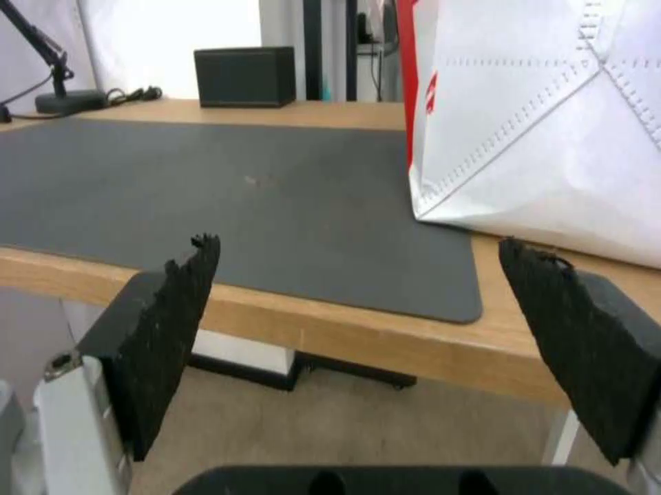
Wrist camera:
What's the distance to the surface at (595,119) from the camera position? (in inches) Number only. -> 7.9
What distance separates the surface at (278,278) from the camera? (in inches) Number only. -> 8.9
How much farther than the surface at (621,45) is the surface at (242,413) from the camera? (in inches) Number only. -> 38.9
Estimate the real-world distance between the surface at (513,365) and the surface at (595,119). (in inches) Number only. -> 5.0
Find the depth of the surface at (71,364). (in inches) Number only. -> 2.8
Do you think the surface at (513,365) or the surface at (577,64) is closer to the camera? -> surface at (513,365)
